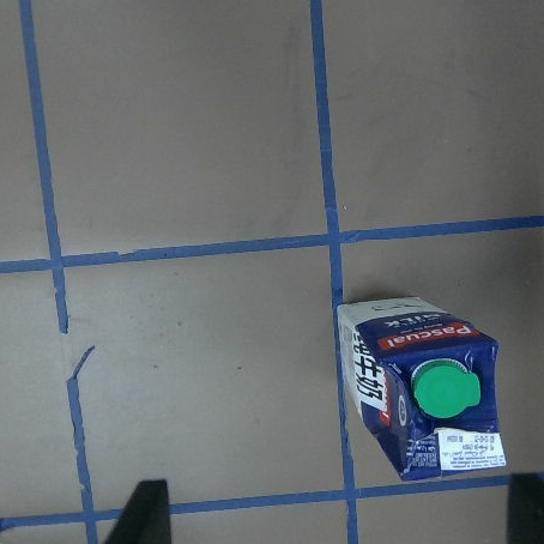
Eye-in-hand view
- How far in front of the end effector tip, along its axis, is the round green cap near 447,388?
- Estimated 15 centimetres.
- What lateral correction lines the TCP up with the round green cap near 447,388?
- Close to 7 centimetres right.
